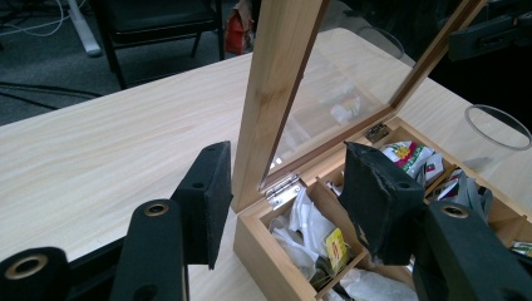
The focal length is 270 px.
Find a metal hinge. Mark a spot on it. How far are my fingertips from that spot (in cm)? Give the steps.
Where the fingertips would meet: at (289, 168), depth ≈ 11.4 cm
Metal hinge: at (285, 190), depth ≈ 23.5 cm
Forward = object depth - fingertip depth = 23.5 - 11.4 = 12.1 cm
Right of the fingertips ≈ 0.7 cm
Down from the fingertips ≈ 2.6 cm
Straight-line distance = sqrt(forward^2 + right^2 + down^2) = sqrt(12.1^2 + 0.7^2 + 2.6^2) = 12.4 cm
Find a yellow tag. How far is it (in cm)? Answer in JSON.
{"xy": [336, 250], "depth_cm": 22.0}
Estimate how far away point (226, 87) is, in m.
0.432
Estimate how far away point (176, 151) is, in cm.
33.8
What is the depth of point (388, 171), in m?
0.083
